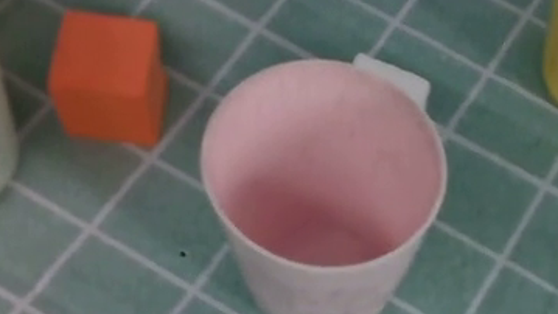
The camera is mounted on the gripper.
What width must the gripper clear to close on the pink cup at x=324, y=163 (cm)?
Roughly 7.9 cm
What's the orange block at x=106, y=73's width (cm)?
Roughly 4.9 cm
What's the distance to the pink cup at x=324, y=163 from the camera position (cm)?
Roughly 36.5 cm
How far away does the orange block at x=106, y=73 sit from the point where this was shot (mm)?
Roughly 369 mm
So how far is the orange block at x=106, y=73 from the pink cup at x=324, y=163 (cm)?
Roughly 9.2 cm
